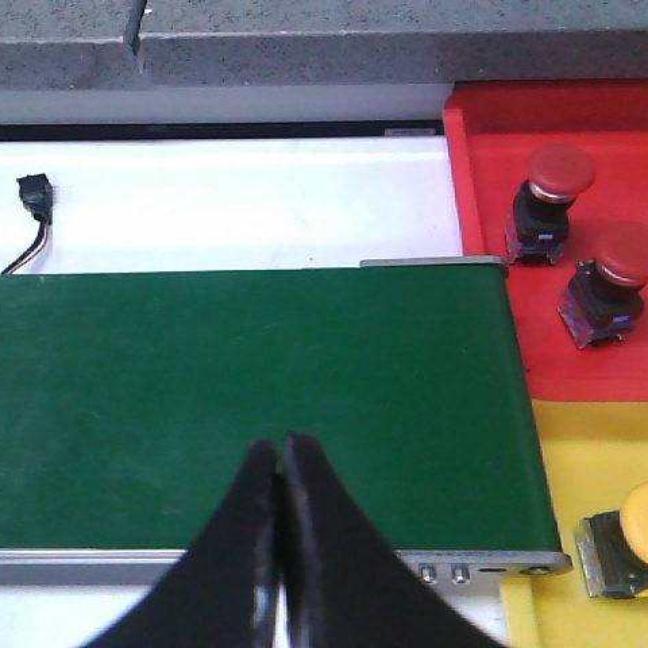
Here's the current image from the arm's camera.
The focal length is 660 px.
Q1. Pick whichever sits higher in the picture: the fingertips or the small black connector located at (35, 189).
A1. The small black connector located at (35, 189).

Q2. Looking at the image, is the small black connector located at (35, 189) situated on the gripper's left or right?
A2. Left.

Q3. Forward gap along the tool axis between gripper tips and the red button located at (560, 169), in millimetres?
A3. 285 mm.

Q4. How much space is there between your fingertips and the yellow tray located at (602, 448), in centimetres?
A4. 31 cm.

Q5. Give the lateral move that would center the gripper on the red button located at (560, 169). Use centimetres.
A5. 15 cm to the right.

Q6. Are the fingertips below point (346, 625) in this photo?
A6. No.

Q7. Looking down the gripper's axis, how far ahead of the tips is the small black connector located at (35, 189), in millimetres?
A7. 379 mm.

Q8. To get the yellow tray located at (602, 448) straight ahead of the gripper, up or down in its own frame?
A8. Down.

